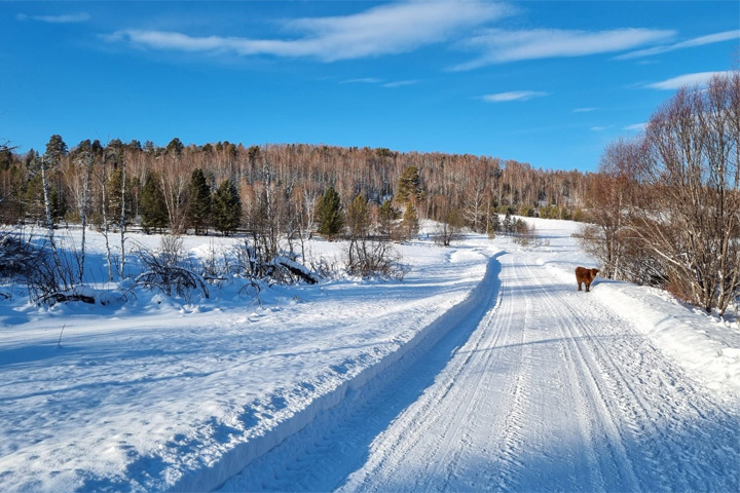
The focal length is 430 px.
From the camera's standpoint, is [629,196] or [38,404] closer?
[38,404]

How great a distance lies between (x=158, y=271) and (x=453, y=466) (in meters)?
9.23

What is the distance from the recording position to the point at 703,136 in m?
11.9

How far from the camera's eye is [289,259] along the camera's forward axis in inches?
571

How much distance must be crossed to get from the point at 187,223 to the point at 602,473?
46261 mm

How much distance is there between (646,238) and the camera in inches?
601

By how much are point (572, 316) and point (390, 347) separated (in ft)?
19.8

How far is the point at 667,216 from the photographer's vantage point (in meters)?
14.0

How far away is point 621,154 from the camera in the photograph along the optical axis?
19.1 m

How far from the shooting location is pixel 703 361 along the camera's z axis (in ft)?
21.1

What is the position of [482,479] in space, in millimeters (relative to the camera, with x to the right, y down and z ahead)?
(880, 1820, 3377)

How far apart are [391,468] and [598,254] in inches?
1025

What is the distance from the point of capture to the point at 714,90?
1140cm

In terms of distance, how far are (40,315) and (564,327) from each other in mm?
10162

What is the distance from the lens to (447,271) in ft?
74.8

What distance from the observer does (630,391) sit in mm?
5320

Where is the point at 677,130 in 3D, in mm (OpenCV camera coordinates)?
(8903, -3344, 12492)

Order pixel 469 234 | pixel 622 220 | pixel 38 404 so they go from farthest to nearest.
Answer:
pixel 469 234 → pixel 622 220 → pixel 38 404

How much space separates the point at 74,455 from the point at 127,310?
6425 millimetres

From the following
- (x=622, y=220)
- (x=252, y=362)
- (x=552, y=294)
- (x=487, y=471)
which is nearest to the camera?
(x=487, y=471)

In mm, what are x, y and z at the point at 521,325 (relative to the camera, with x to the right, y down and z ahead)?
(3332, 1728, 9492)

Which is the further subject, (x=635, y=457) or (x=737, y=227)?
(x=737, y=227)

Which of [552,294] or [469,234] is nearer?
[552,294]
